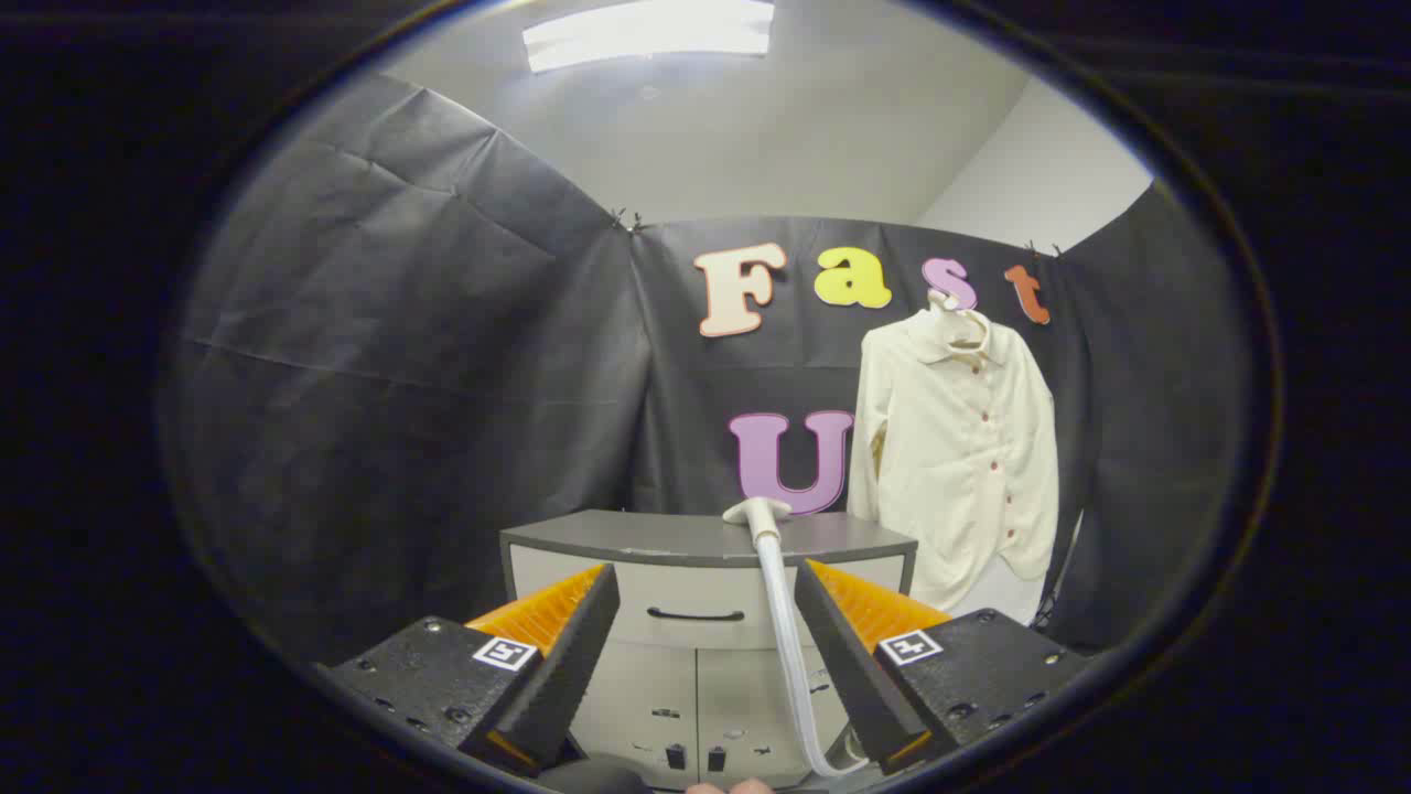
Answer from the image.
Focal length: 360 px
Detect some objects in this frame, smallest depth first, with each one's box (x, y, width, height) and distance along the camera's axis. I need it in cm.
white button-up shirt: [848, 309, 210, 302]; 51.5 cm
purple letter U: [729, 410, 124, 105]; 92.6 cm
purple letter s: [922, 258, 56, 51]; 96.5 cm
yellow letter a: [815, 247, 77, 62]; 98.6 cm

